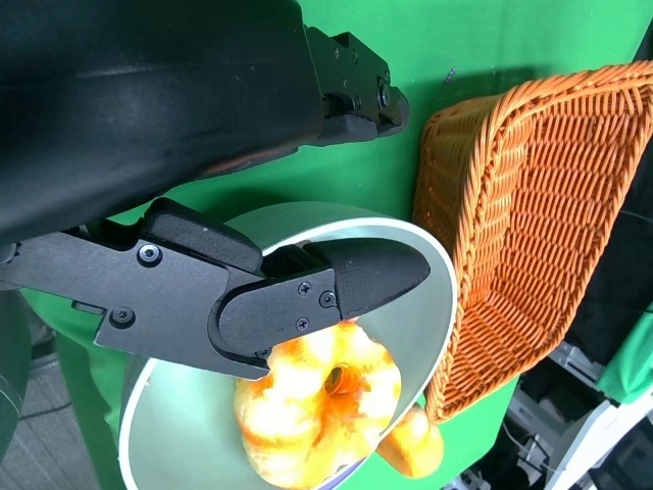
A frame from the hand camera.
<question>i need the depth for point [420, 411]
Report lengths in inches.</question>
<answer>12.6 in</answer>
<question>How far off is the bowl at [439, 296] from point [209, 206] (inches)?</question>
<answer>6.0 in</answer>
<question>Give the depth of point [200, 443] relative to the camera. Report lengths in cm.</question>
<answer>24.5 cm</answer>
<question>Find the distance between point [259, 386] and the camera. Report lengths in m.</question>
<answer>0.215 m</answer>
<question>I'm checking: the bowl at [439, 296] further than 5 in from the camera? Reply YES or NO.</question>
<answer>YES</answer>
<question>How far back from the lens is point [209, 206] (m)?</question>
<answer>0.239 m</answer>
